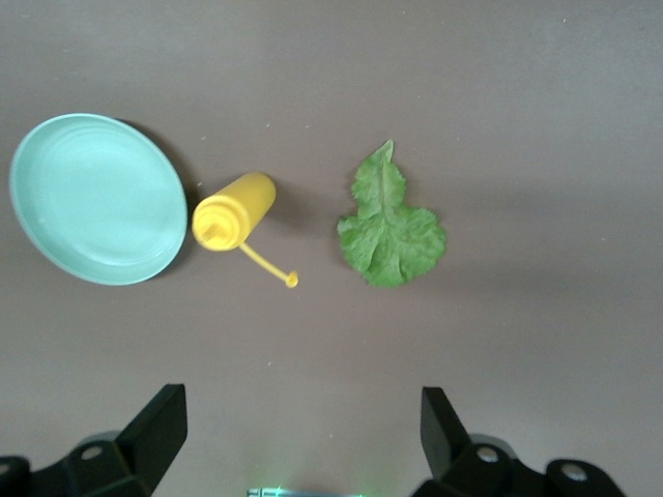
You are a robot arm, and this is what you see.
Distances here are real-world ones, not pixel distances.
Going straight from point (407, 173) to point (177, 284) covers 317 mm.
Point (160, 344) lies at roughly 544 mm from the camera.
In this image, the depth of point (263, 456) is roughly 609 mm.
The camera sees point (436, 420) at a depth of 125 mm.
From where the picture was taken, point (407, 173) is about 453 mm away.
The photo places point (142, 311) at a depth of 526 mm.
